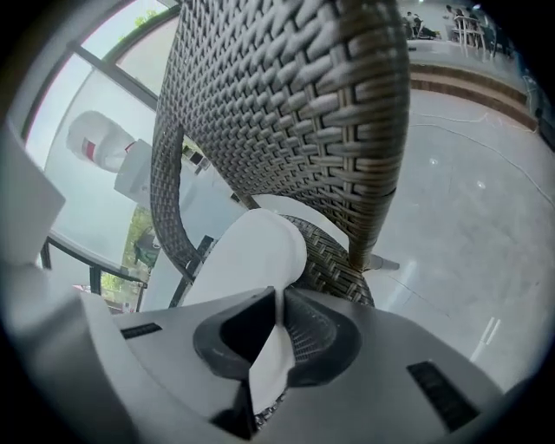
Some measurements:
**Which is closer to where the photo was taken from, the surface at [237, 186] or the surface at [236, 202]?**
surface at [237, 186]

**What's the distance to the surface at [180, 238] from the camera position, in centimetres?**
30.4

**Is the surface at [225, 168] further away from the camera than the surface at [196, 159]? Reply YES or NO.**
NO

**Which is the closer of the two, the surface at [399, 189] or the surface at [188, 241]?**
surface at [188, 241]

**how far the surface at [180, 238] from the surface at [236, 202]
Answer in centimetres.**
66.9

